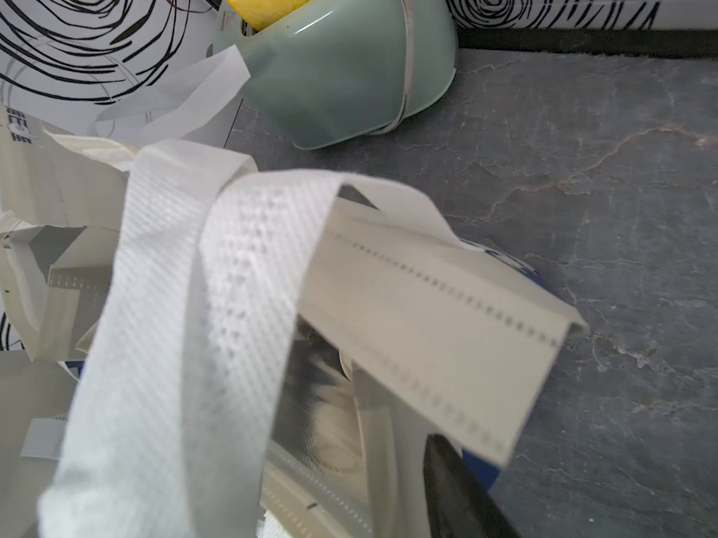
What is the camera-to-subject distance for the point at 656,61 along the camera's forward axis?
11.75 inches

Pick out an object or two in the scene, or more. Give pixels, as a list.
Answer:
- handle strap [178, 322]

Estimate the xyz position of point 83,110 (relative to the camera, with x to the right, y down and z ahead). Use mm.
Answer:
(-408, -219, 484)

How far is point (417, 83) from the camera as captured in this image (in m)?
0.34

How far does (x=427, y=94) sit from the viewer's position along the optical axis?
0.36 m

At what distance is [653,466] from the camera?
0.874ft

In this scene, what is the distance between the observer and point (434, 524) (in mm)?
85

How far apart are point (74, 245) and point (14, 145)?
0.07 meters

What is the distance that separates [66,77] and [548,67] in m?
0.61

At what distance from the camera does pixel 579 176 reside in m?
0.31

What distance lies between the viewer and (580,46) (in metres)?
0.34

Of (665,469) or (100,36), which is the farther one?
(100,36)

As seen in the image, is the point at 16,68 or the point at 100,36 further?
the point at 100,36

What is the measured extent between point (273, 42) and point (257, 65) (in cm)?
2.9

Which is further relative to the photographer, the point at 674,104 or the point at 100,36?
the point at 100,36

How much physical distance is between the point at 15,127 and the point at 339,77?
253 mm

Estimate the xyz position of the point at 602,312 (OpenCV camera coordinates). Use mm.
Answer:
(197, 32, 294)

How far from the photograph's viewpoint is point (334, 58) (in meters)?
0.31
